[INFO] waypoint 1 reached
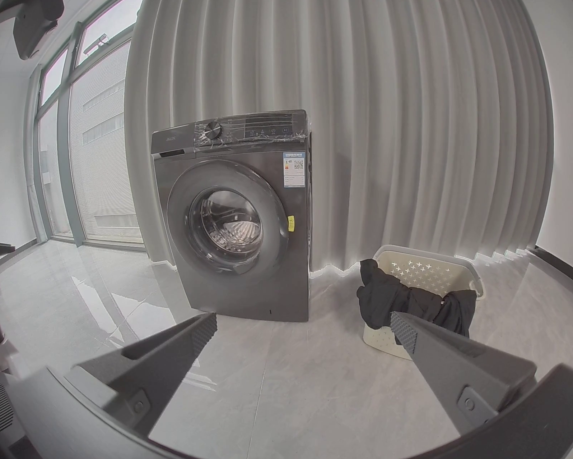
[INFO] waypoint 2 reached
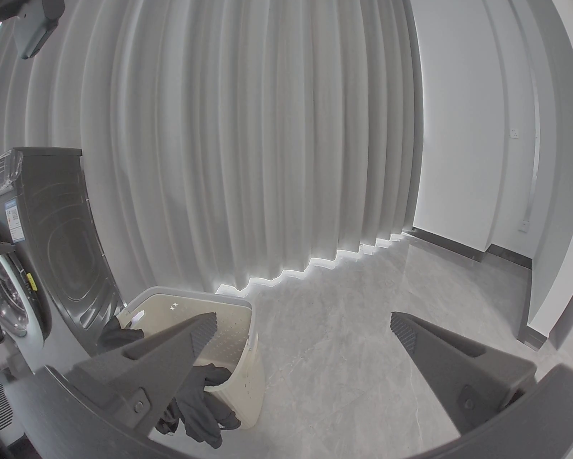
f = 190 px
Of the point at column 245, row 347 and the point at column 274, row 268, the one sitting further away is the point at column 274, row 268.
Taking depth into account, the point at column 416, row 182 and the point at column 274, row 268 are 1.432 meters apart.
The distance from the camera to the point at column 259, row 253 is 1.033 meters.
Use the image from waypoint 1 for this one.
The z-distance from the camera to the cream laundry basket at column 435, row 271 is 0.598 meters.
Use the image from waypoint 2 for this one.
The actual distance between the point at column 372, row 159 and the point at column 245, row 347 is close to 1.247 meters.
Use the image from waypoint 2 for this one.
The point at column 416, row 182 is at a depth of 1.414 meters.
